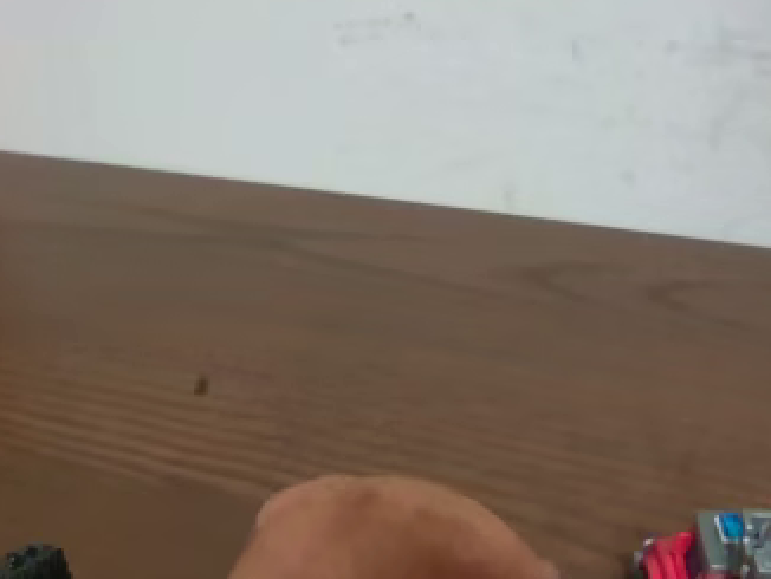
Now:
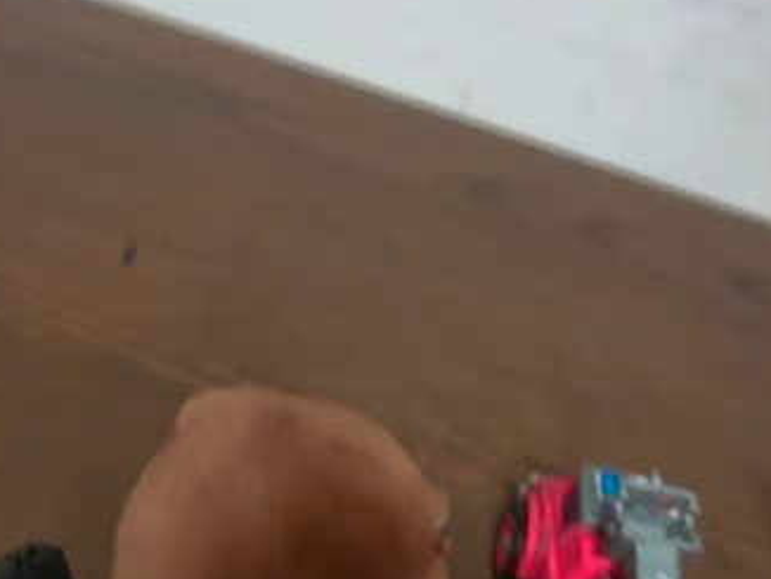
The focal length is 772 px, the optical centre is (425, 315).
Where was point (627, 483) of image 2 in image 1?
[751, 517]
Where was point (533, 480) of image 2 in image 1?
[648, 544]
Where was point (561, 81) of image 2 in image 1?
[600, 161]
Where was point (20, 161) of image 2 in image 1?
[93, 318]
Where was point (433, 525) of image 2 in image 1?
out of view
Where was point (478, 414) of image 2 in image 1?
[577, 491]
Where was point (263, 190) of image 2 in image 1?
[325, 308]
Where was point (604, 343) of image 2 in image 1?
[697, 402]
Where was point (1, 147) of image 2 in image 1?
[75, 309]
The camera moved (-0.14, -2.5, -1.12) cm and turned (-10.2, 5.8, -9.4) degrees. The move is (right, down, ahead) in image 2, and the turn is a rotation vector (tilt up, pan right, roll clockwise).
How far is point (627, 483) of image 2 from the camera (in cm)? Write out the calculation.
In image 1: (751, 517)
Lens distortion: small
Corrected for the turn = (751, 517) rotated by (10.2, -5.8, 9.4) degrees = (630, 412)
Parallax in y = 412 - 483 = -71 px
Pixels from centre = 412 - 315 = 97 px
Depth = (focal length · move down - pixels from centre · move ahead) / parallax = (772 · (-2.5) - 97 · (-1.12)) / (-71) = (-1930 - (-108.64)) / (-71) = -1821.36 / (-71) = 25.7 cm
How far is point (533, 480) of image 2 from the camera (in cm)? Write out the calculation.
In image 1: (648, 544)
Lens distortion: small
Corrected for the turn = (648, 544) rotated by (10.2, -5.8, 9.4) degrees = (532, 423)
Parallax in y = 423 - 480 = -57 px
Pixels from centre = 423 - 315 = 108 px
Depth = (focal length · move down - pixels from centre · move ahead) / parallax = (772 · (-2.5) - 108 · (-1.12)) / (-57) = (-1930 - (-120.96)) / (-57) = -1809.04 / (-57) = 31.7 cm
